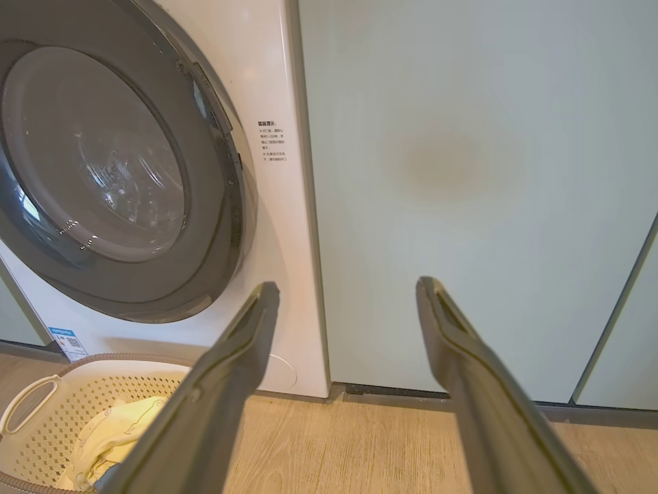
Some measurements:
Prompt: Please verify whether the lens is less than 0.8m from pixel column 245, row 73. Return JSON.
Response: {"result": true}

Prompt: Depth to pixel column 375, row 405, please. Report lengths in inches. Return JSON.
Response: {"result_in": 25.6}

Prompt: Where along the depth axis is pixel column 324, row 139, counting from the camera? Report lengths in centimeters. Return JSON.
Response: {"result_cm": 39.1}

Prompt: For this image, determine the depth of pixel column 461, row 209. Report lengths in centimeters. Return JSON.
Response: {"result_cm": 40.0}

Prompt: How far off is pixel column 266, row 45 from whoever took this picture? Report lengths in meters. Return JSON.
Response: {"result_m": 0.351}

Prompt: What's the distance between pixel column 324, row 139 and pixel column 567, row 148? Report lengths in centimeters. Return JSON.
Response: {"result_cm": 26.5}

